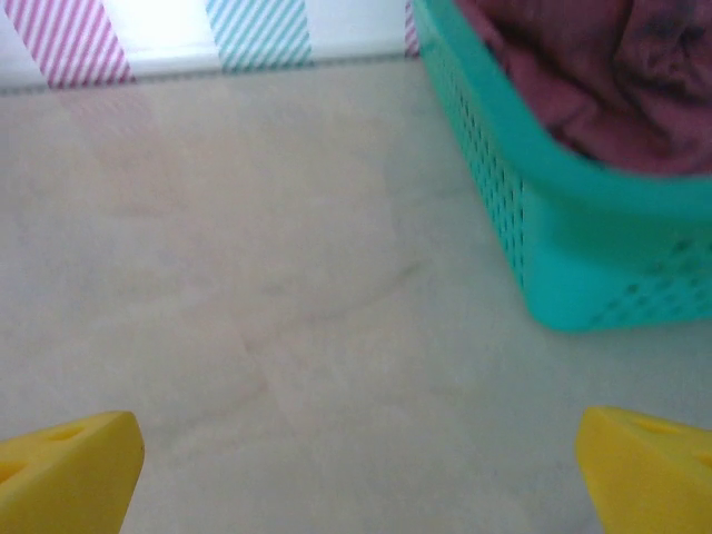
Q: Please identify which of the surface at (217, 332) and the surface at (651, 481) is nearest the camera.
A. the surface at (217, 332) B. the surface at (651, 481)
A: B. the surface at (651, 481)
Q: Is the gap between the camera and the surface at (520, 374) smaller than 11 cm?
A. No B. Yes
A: A. No
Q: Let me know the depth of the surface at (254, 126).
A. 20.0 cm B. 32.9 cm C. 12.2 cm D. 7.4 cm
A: B. 32.9 cm
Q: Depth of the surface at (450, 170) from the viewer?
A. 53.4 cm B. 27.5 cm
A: B. 27.5 cm
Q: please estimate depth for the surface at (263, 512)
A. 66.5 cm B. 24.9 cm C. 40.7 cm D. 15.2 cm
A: D. 15.2 cm
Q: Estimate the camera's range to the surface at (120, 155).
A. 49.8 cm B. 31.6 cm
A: B. 31.6 cm
